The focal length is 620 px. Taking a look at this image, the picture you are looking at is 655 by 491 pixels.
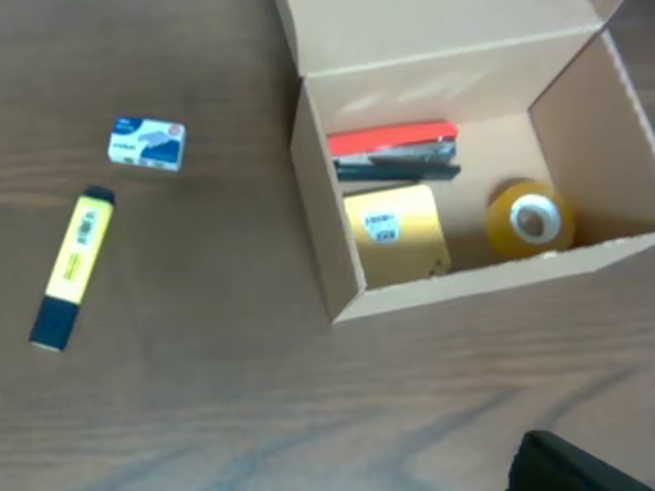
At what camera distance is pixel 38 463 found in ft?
1.22

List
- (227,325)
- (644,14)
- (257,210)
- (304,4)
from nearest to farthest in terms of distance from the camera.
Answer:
(304,4), (227,325), (257,210), (644,14)

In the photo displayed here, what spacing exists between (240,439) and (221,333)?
0.07 m

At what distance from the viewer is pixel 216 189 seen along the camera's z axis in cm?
44.5

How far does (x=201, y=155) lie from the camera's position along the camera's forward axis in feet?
1.48

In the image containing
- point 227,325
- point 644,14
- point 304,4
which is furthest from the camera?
point 644,14

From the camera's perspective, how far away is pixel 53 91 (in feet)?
1.47

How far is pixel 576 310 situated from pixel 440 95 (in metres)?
0.18

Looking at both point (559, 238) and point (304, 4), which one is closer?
point (304, 4)

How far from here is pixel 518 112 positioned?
49.1 centimetres

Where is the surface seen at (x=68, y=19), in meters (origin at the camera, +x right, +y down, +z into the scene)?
(-0.208, -0.183, 0.467)

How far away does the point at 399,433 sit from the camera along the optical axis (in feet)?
1.36

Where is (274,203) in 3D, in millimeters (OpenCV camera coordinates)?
(-40, -31, 449)

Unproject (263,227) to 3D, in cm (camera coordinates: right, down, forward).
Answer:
(-4.8, -1.3, 44.2)

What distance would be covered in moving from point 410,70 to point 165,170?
0.18 m

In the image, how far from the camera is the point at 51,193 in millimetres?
424

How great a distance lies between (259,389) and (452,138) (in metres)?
0.23

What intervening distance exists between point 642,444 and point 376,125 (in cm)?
27.5

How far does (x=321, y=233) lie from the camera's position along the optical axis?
0.41 metres

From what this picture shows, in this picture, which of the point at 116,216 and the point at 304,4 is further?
the point at 116,216

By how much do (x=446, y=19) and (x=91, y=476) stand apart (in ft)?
1.20

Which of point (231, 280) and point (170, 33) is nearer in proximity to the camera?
point (231, 280)

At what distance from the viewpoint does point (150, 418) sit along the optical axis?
392mm
